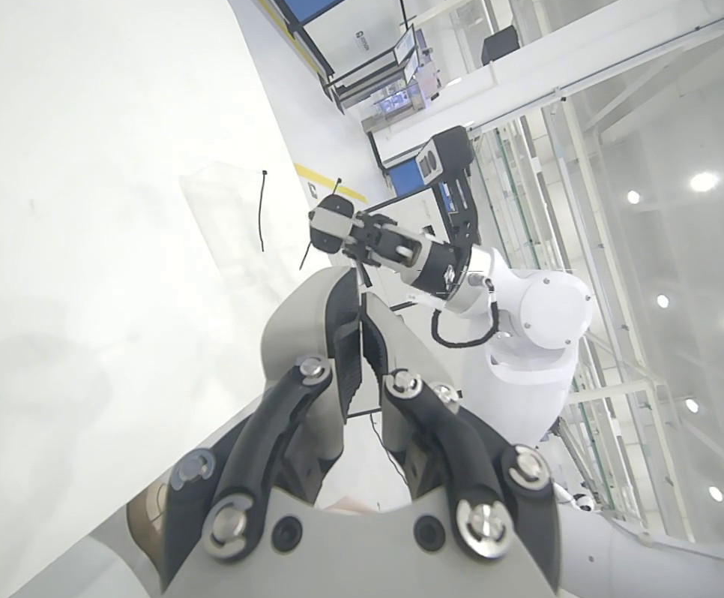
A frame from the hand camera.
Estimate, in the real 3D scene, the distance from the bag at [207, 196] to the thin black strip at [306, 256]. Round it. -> Around 18 cm, point to point.
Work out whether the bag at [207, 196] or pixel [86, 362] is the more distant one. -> The bag at [207, 196] is more distant.
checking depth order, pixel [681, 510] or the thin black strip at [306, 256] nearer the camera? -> I'd say the thin black strip at [306, 256].
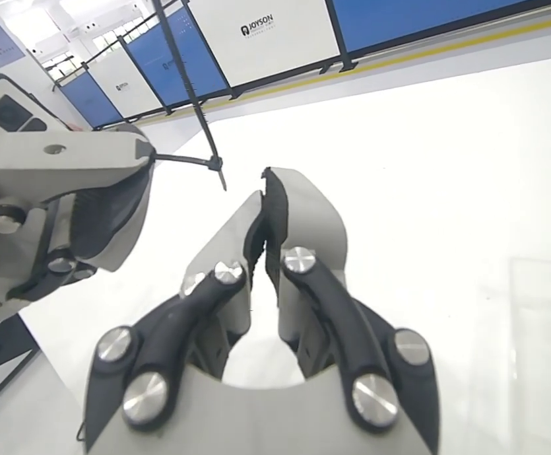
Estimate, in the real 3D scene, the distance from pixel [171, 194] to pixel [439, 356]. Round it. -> Around 48 cm, point to point.
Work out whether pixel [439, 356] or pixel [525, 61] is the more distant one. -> Pixel [525, 61] is more distant.
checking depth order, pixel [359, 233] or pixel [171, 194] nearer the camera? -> I'd say pixel [359, 233].
